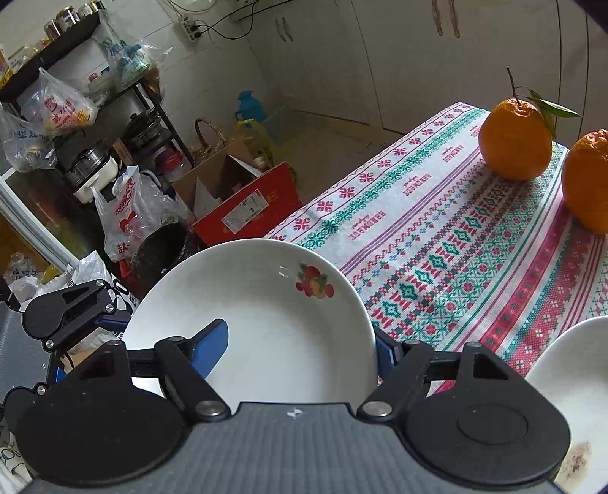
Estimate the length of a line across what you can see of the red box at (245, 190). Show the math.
Physical size ≈ 29.9 cm
Opposite edges: (192, 227), (285, 163)
Size in the image = √((285 − 192)² + (227 − 163)²) = 113 px
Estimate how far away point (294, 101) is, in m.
1.50
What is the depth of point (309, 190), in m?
1.21
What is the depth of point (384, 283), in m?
0.20
